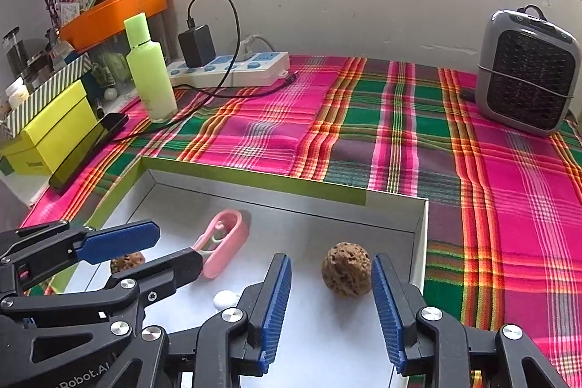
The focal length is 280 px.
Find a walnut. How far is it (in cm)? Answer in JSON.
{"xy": [346, 265], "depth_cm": 14.0}
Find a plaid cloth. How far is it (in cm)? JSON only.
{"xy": [531, 245], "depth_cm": 16.4}
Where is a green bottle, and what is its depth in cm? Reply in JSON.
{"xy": [147, 64], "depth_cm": 26.2}
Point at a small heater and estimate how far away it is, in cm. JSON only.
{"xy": [528, 67], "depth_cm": 20.6}
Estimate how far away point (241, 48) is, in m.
0.369
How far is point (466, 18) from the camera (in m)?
0.367
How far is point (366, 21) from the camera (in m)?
0.429
